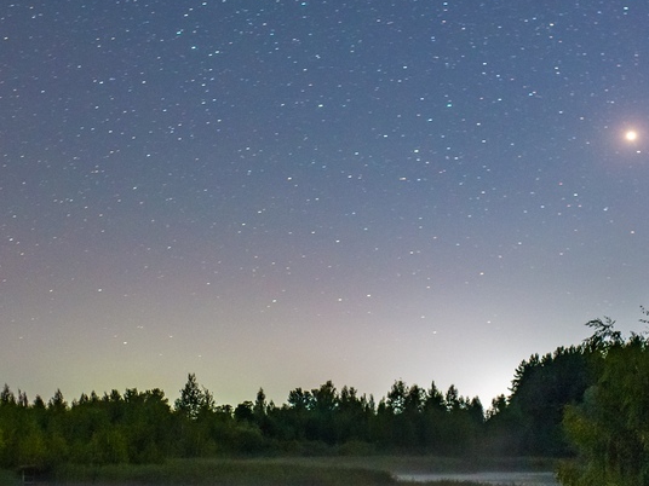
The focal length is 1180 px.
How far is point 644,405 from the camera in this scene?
26.4 metres

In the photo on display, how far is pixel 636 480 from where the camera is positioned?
2689 centimetres

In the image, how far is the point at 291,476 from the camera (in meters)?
72.4

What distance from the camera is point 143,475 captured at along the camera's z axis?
7191cm

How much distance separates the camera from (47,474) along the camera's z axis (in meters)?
75.5

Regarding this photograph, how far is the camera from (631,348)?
27.6 m

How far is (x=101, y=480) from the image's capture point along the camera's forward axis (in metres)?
71.8

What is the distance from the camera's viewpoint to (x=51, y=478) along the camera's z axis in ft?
245

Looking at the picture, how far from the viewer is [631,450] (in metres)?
27.1
